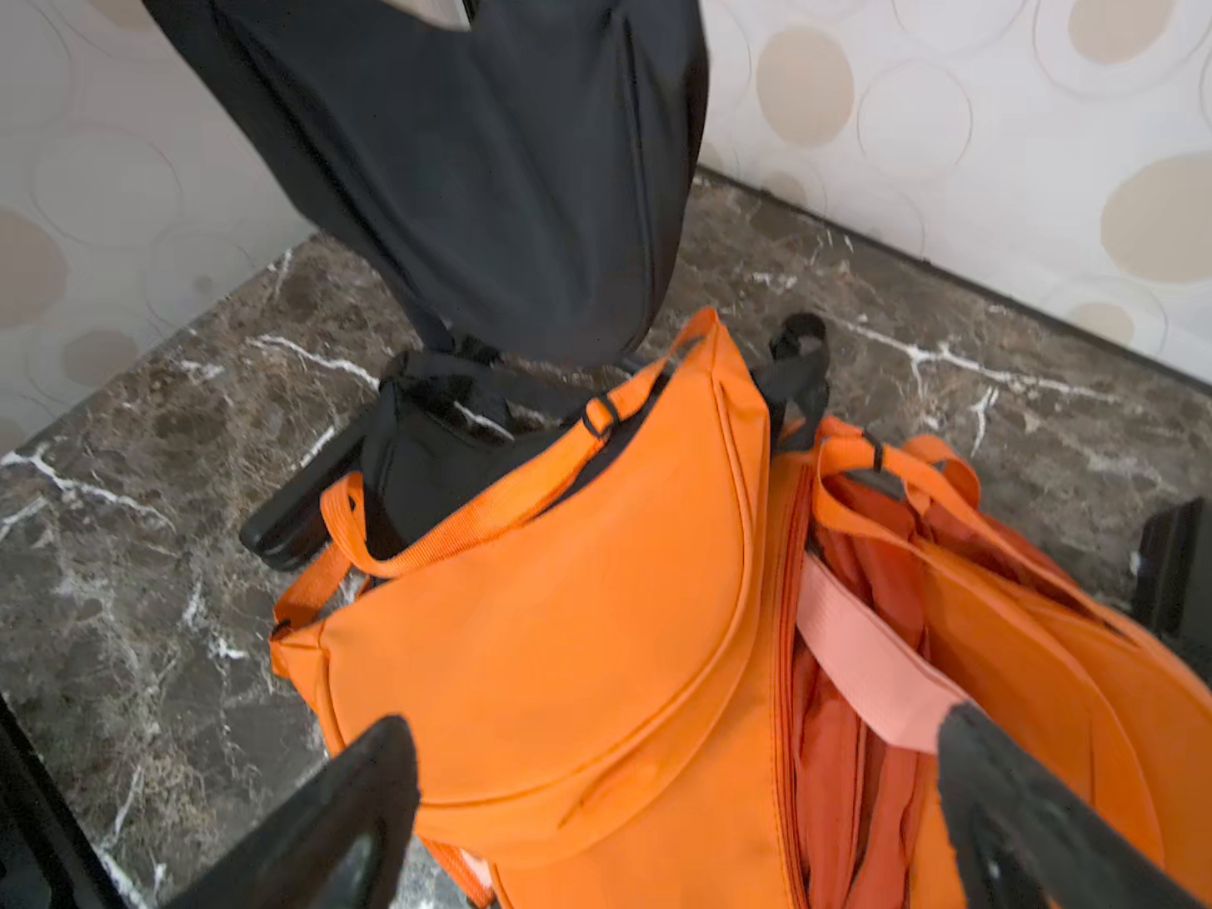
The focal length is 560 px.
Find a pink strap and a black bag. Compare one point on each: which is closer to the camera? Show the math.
Pink strap: at (899, 693), depth ≈ 26.3 cm
Black bag: at (493, 152), depth ≈ 23.5 cm
Compare the depths: 23.5 < 26.3
Closer to the camera: black bag
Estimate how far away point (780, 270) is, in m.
0.56
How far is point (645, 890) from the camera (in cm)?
25.0
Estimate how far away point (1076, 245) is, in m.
0.50
